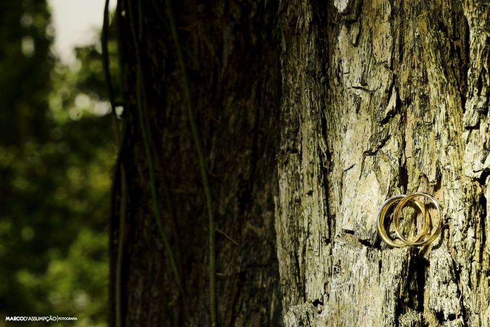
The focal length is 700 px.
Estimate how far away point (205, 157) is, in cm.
37.9
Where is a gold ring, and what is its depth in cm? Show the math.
Position in the image: (384, 214)
Endpoints: (376, 222), (429, 216)
Span in pixels = √((429 - 376)² + (222 - 216)²) = 53 px
Real span ≈ 2.2 cm
Distance = focal length × real span / span in pixels = 700 × 2.2 / 53 = 29.1 cm
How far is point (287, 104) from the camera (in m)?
0.33
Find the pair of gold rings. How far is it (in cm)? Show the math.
Position in the image: (396, 219)
Endpoints: (377, 219), (442, 220)
Span in pixels = √((442 - 377)² + (220 - 219)²) = 65 px
Real span ≈ 2.7 cm
Distance = focal length × real span / span in pixels = 700 × 2.7 / 65 = 29.1 cm
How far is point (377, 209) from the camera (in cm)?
29.0
